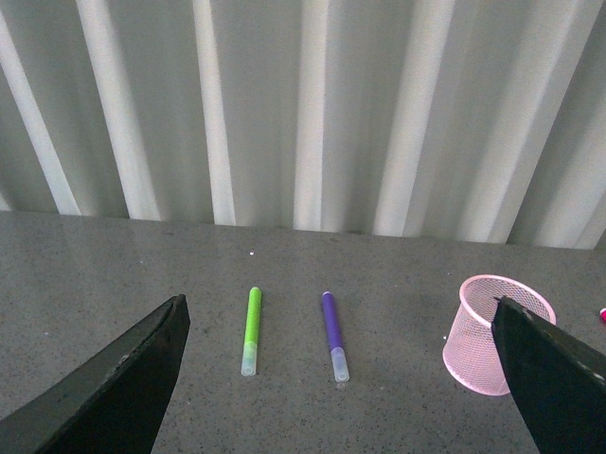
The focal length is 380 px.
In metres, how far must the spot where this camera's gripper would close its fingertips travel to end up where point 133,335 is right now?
0.050

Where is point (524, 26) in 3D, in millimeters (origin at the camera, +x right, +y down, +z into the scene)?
(298, -277, 503)

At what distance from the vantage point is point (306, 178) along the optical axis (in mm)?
618

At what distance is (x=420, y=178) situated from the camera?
1.999 ft

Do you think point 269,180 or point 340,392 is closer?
point 340,392

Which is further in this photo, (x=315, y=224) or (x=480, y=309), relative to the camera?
(x=315, y=224)

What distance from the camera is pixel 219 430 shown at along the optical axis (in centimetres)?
35.5

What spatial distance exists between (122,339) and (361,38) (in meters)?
0.538

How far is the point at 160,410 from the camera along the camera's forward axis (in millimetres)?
86

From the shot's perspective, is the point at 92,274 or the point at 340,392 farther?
the point at 92,274

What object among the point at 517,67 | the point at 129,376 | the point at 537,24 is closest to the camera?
the point at 129,376

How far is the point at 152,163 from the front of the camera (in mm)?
637

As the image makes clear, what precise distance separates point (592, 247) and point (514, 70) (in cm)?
36.8

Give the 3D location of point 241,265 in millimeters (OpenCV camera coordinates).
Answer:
(-93, 50, 579)

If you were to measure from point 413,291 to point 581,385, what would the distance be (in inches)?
19.07

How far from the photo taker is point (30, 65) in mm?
539

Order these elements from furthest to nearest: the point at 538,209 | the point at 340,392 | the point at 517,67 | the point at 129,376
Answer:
the point at 538,209 > the point at 517,67 > the point at 340,392 > the point at 129,376

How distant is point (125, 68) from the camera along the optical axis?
544 mm

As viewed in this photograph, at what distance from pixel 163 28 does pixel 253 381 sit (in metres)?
0.500

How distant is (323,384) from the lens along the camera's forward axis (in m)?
0.404

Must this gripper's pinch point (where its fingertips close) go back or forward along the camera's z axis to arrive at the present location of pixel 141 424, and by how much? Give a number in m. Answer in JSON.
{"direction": "back", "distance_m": 0.024}

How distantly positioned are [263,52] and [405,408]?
49.7 cm

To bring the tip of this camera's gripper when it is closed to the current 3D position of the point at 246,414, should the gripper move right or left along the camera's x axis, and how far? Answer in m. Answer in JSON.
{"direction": "left", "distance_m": 0.064}

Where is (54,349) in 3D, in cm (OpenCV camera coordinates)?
(-28.5, 13.5, 42.9)

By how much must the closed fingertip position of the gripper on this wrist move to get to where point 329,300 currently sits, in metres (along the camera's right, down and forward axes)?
(0.027, 0.068, 0.397)

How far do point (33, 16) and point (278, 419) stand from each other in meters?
0.619

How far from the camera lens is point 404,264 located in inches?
23.58
